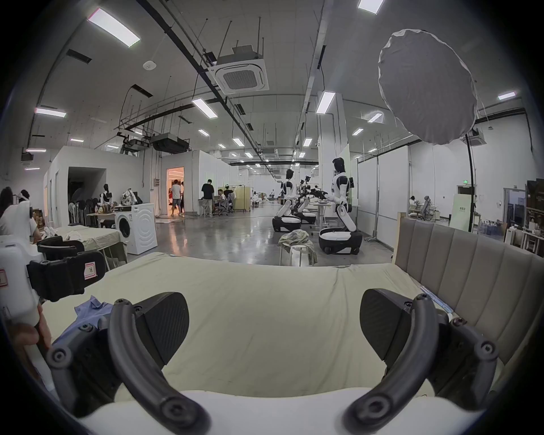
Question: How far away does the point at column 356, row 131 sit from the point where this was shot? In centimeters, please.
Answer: 708 cm.

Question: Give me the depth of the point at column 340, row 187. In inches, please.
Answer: 90 in.

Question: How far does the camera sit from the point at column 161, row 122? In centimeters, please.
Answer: 561 cm.

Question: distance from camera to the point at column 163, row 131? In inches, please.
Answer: 229 in.

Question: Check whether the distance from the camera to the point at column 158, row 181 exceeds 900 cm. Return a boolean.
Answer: False

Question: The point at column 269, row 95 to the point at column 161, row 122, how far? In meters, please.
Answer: 5.16 m.

